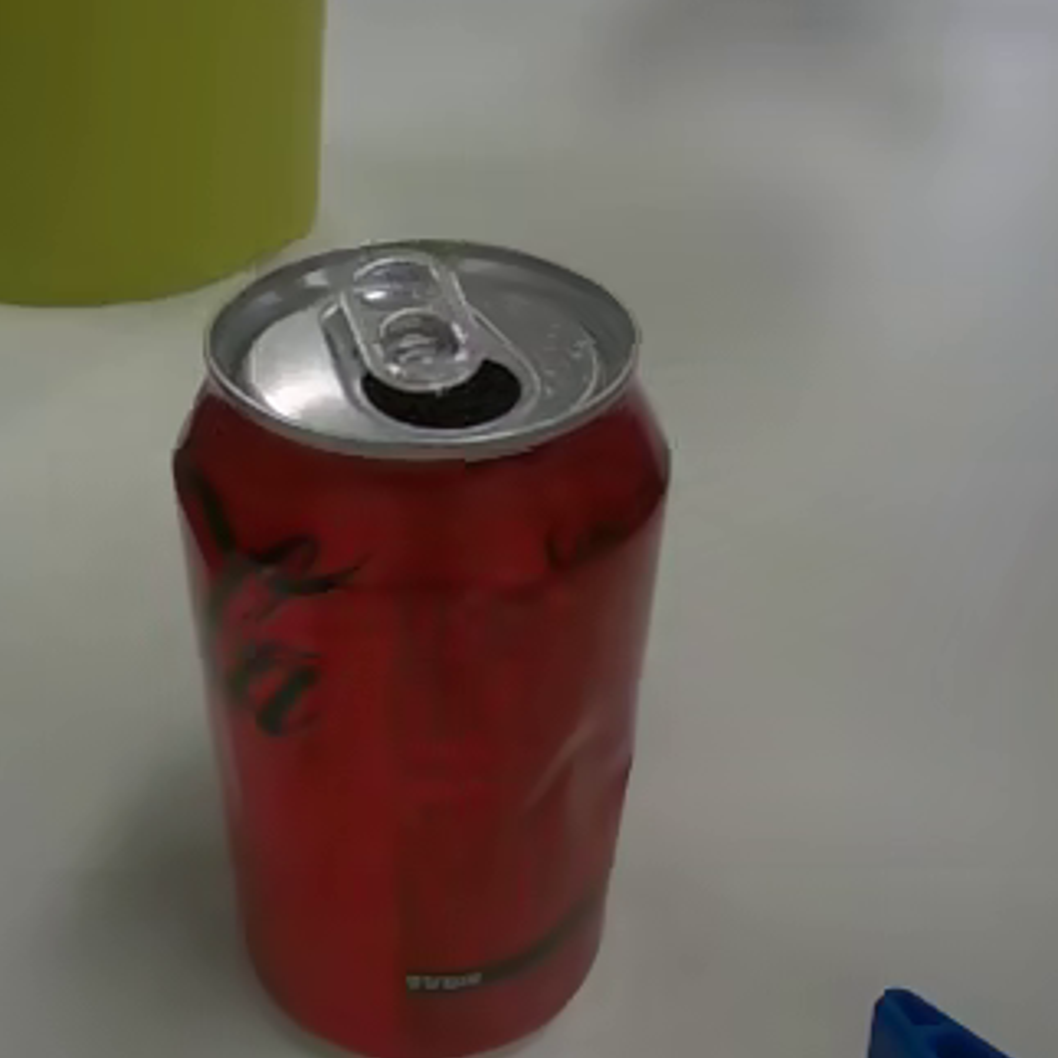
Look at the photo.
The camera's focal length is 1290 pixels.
Is the can small enough across to fit a 5 inches opening? Return a boolean.
True
I'd like the real length of the can, please. [inches] Digits only.
5.2
